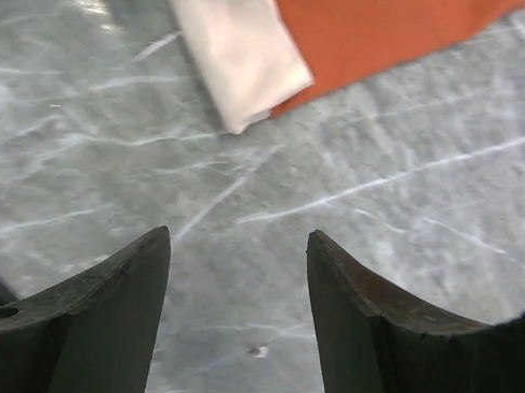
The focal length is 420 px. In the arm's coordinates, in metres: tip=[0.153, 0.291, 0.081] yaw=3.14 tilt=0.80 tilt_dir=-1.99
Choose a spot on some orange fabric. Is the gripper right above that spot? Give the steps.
Orange fabric: at (369, 1)
Going straight down, the gripper lands at: (186, 202)
Offset right in the image ≈ 0.101 m
Offset up in the image ≈ 0.105 m
Image right, in the arm's axes = (cos(yaw), sin(yaw)) = (cos(3.14), sin(3.14)) = (-1.000, 0.002)
Image up, in the arm's axes = (-sin(yaw), cos(yaw)) = (-0.002, -1.000)
Move = offset right × image right + offset up × image up = 0.101 × (-1.000, 0.002) + 0.105 × (-0.002, -1.000) = (-0.101, -0.105) m
Goal = tip + move = (0.153, 0.291) + (-0.101, -0.105) = (0.052, 0.186) m
Length of the move = √((-0.101)² + (-0.105)²) = 0.146 m
Lined up (within 0.02 m)? 0.146 ≥ 0.02, so no
